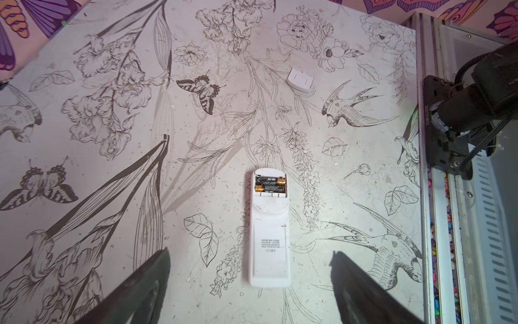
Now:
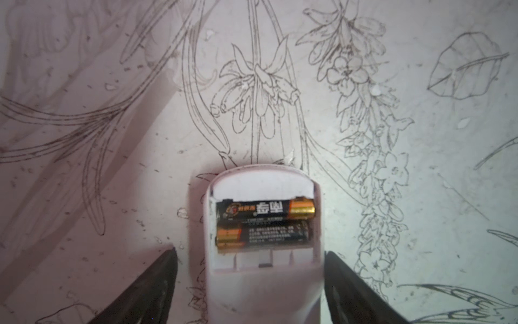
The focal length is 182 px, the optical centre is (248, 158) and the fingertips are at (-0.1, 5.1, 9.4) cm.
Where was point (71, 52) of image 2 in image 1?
[213, 134]
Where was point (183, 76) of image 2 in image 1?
[245, 142]
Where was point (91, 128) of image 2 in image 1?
[215, 154]
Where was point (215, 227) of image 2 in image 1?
[254, 184]
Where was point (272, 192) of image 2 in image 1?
[272, 174]
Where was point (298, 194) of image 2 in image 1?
[280, 176]
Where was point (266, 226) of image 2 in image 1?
[270, 185]
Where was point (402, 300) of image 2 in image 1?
[323, 228]
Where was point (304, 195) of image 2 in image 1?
[282, 176]
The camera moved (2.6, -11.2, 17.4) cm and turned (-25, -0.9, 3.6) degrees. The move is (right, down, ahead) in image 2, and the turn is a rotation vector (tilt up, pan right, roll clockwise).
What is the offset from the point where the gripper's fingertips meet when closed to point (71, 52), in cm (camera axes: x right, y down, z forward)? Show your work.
Match in image 1: (213, 134)
Lens distortion: small
Corrected for the turn = (213, 134) rotated by (25, 0.9, -3.6) degrees = (206, 45)
Shift in x = 206 - 71 = 135 px
Pixels from centre = 206 - 248 = -42 px
Depth = (focal length * move right - pixels from centre * move ahead) / shift = (182 * 2.6 - (-42) * 17.4) / 135 = (473.2 - (-730.8)) / 135 = 1204 / 135 = 8.9 cm
Right of the camera: about -8.7 cm
Down from the camera: about -4.9 cm
Offset = (right, down, depth) - fingertips = (-8.7, -4.9, 8.9) - (-0.1, 5.1, 9.4) = (-8.6, -10.0, -0.5) cm
Would the fingertips close on that exact spot? no
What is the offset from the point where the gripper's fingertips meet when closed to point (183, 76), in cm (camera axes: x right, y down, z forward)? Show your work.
Match in image 1: (245, 142)
Lens distortion: small
Corrected for the turn = (245, 142) rotated by (25, 0.9, -3.6) degrees = (244, 53)
Shift in x = 244 - 183 = 61 px
Pixels from centre = 244 - 248 = -4 px
Depth = (focal length * move right - pixels from centre * move ahead) / shift = (182 * 2.6 - (-4) * 17.4) / 61 = (473.2 - (-69.6)) / 61 = 542.8 / 61 = 8.9 cm
Right of the camera: about -3.2 cm
Down from the camera: about -3.8 cm
Offset = (right, down, depth) - fingertips = (-3.2, -3.8, 8.9) - (-0.1, 5.1, 9.4) = (-3.1, -8.9, -0.5) cm
Would the fingertips close on that exact spot? no
